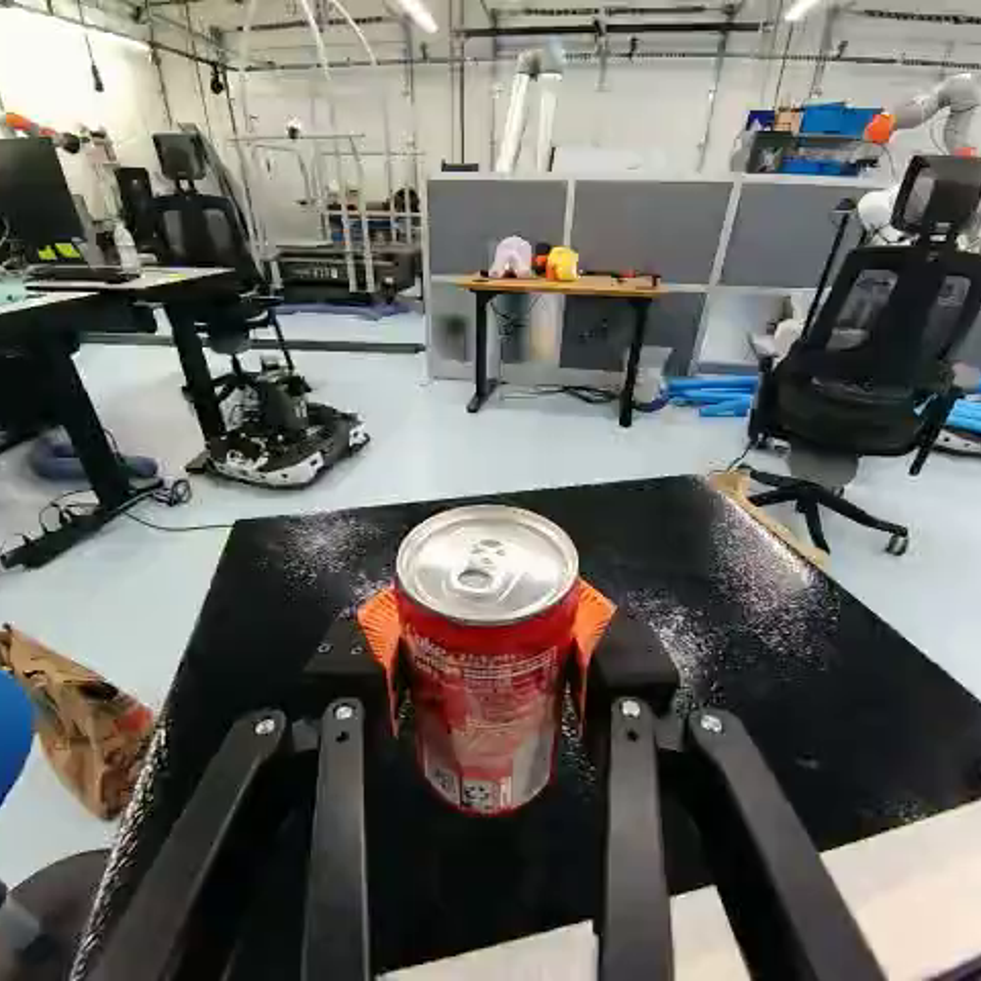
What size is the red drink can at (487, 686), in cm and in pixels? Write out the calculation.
Physical span: about 11.5 cm
Edge pixels: (487, 505), (487, 814)
Apparent span = 814 - 505 = 309 px
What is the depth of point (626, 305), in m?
2.873
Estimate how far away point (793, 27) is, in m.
5.410
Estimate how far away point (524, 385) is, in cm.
330.8
